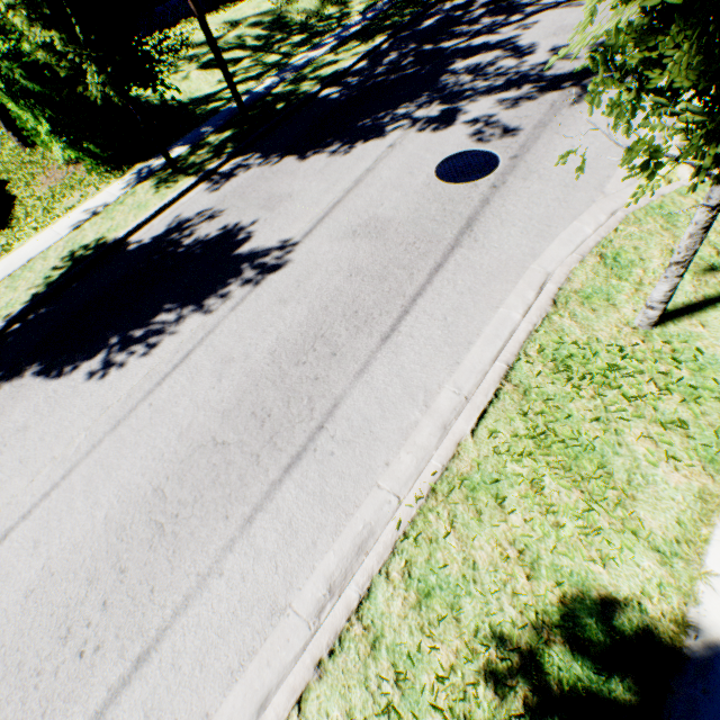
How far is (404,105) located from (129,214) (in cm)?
731

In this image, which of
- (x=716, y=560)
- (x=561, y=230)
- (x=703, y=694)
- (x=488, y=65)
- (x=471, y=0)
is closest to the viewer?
(x=703, y=694)

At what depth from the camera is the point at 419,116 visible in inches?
324

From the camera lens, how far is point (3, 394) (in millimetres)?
6250

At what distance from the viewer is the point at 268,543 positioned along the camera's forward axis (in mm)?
3676

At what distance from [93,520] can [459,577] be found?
4255 mm

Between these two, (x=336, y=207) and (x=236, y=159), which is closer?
(x=336, y=207)

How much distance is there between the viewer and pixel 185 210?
8.58m

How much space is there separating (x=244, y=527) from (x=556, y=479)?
10.3 feet

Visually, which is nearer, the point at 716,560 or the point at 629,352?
the point at 716,560

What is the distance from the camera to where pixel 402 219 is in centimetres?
619

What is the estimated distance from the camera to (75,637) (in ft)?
11.9

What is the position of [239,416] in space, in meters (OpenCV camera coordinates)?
(-1.57, 0.74, 4.68)

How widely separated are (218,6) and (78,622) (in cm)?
3133

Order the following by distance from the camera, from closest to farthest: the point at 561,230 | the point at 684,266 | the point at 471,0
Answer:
the point at 684,266 → the point at 561,230 → the point at 471,0

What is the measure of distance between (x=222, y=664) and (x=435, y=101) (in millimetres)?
10632

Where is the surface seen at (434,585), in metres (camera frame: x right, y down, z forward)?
(0.63, 1.89, 3.02)

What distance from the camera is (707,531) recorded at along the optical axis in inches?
109

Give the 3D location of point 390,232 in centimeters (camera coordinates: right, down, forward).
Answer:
(52, -215, 607)

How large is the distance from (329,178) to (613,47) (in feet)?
20.5

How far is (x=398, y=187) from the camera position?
6781 mm

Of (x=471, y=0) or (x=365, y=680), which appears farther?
(x=471, y=0)

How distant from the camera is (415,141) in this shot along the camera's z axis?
7.61m
